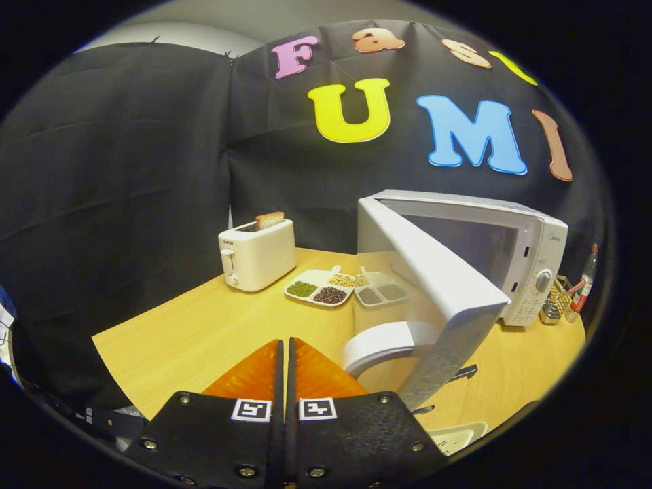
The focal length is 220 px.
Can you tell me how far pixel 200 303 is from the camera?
44.7 centimetres

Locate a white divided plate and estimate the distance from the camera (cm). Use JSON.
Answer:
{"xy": [321, 288], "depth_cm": 52.9}

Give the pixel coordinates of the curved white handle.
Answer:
(381, 345)

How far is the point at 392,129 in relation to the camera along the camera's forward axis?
624mm

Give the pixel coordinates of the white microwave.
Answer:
[530, 254]

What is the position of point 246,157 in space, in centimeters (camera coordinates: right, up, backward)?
(-33.2, 44.4, -85.9)

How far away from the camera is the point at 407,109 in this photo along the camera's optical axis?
57.2cm

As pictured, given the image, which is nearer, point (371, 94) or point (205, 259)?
point (371, 94)

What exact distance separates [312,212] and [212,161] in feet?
1.694

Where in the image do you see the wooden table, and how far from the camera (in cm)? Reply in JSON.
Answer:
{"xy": [201, 333], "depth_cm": 34.5}

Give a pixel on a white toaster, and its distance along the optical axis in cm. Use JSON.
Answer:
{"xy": [258, 257], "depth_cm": 50.3}

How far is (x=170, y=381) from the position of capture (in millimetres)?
211

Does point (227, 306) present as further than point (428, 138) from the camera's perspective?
No

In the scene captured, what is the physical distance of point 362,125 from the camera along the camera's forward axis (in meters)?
0.658

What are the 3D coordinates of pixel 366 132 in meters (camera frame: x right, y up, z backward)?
(0.154, 0.436, -0.661)

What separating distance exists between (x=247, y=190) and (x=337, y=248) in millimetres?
484

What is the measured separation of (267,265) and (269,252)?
0.038m

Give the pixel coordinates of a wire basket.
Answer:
(556, 299)

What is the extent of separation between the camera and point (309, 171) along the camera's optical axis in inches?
30.85

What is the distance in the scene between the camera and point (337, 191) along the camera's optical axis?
0.767 metres

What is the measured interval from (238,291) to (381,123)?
29.32 inches

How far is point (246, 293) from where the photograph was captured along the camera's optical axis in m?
0.514

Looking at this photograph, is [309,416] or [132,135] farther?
[132,135]
